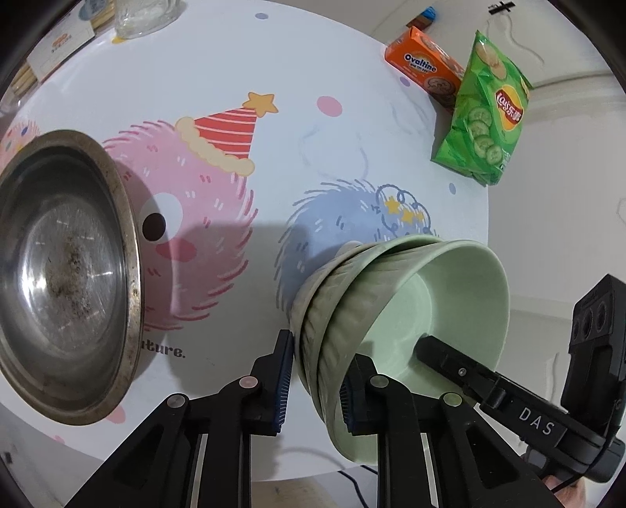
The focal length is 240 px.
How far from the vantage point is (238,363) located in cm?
16.9

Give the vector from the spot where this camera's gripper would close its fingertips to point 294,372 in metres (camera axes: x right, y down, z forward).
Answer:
(-0.016, 0.046, 0.057)

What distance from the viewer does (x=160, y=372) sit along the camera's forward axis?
146mm

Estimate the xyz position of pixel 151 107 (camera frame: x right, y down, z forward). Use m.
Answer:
(-0.130, -0.134, 0.126)

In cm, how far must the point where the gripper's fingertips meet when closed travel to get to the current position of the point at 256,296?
6.2

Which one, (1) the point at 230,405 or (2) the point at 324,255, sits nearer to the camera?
(1) the point at 230,405

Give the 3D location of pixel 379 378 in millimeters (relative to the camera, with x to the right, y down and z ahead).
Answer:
(24, 38, 80)

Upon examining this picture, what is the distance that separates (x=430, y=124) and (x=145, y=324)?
0.359m

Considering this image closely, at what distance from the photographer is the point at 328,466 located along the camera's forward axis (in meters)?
0.210

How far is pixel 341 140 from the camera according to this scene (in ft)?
0.621

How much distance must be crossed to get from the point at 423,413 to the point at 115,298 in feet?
0.610

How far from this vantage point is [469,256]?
0.346 feet

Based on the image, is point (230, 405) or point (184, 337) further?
point (184, 337)

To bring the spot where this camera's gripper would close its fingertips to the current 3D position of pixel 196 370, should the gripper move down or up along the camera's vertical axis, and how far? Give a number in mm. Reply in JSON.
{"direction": "down", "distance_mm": 37}

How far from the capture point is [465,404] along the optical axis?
0.200 ft

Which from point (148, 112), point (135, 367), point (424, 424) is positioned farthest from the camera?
point (148, 112)

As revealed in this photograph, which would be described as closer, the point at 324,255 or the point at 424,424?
the point at 424,424

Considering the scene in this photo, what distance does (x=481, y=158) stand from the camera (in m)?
0.208

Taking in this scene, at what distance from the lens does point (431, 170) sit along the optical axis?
9.15 inches

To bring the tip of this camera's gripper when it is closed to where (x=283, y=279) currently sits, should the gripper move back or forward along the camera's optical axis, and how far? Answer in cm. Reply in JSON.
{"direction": "forward", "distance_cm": 4.9}

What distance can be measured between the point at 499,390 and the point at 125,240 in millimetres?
193

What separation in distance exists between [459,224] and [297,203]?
20.6 cm

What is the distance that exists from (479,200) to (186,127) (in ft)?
1.171

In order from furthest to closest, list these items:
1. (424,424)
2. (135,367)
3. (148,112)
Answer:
(148,112) > (135,367) > (424,424)

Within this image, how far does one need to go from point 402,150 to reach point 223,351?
24.8 cm

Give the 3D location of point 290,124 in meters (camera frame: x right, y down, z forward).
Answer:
(-0.019, -0.123, 0.171)

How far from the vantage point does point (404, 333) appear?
14.7 cm
